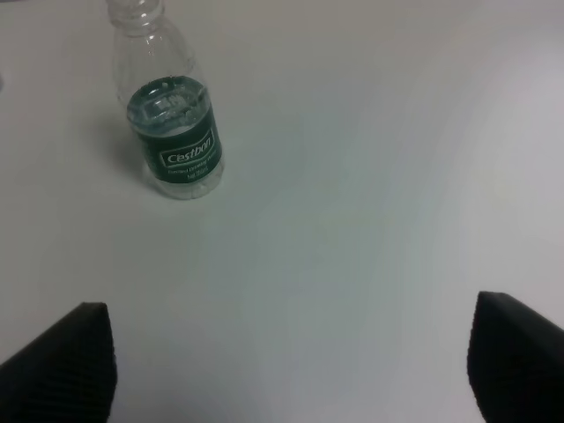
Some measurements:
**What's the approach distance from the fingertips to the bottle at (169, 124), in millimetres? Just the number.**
232

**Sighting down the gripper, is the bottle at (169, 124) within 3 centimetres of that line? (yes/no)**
No

